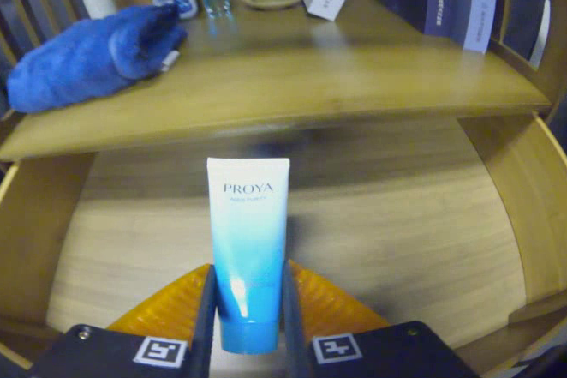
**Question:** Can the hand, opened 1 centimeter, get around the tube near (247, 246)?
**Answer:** No.

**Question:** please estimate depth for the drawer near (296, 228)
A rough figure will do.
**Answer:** About 0.24 meters.

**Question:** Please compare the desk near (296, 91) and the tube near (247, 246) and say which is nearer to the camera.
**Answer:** The tube.

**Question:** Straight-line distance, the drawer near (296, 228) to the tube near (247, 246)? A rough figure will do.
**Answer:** About 0.13 meters.

